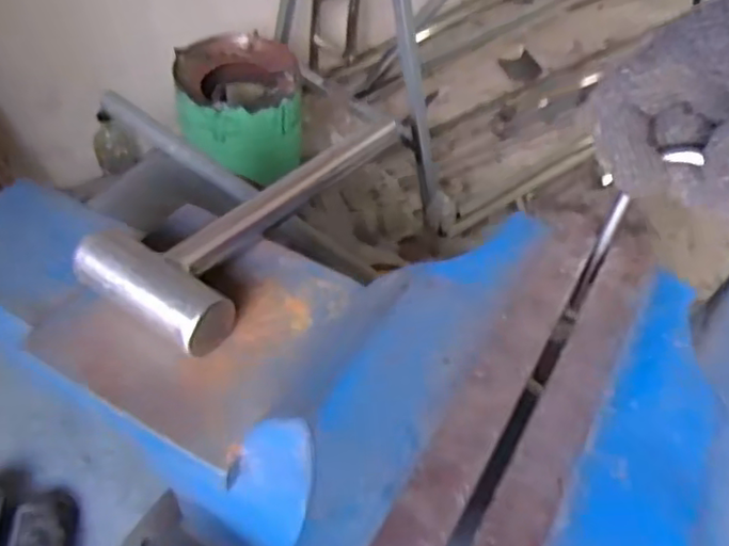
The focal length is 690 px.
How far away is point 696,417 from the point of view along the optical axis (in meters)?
0.31

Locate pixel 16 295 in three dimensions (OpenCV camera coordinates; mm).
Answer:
(-224, 15, 443)

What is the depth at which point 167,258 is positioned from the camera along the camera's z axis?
15.61 inches

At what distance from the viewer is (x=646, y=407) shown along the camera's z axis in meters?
0.31

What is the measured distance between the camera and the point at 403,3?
1.48m

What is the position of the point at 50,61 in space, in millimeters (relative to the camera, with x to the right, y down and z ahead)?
(-619, -418, 1353)

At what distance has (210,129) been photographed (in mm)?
1224

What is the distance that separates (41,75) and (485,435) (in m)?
1.35

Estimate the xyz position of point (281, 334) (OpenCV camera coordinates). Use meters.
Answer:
(-0.049, 0.036, 0.408)

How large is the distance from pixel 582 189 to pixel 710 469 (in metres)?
1.40

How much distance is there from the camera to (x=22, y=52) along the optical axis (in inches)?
51.36

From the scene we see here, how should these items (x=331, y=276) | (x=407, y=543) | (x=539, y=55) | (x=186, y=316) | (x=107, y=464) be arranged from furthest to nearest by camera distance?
(x=539, y=55) > (x=107, y=464) > (x=331, y=276) > (x=186, y=316) > (x=407, y=543)

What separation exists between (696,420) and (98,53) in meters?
1.41

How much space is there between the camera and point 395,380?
31.6 centimetres

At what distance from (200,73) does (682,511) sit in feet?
3.94

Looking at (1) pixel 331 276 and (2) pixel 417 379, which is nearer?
(2) pixel 417 379

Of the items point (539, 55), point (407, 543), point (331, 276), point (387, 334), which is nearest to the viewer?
point (407, 543)

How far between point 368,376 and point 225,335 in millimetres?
112

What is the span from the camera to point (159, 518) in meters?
0.51

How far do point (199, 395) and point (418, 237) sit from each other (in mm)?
1153

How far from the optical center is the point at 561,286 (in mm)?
342

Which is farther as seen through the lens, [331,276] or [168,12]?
[168,12]
